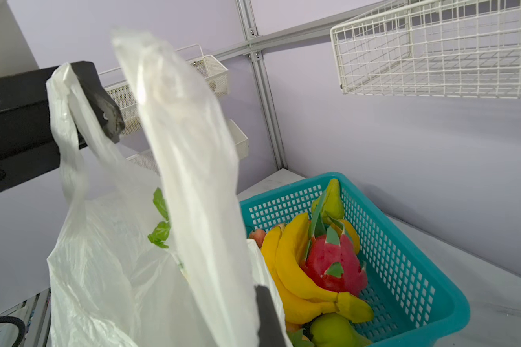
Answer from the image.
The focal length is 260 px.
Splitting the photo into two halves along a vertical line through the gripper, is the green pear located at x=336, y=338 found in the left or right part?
right
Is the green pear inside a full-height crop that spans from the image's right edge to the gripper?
yes
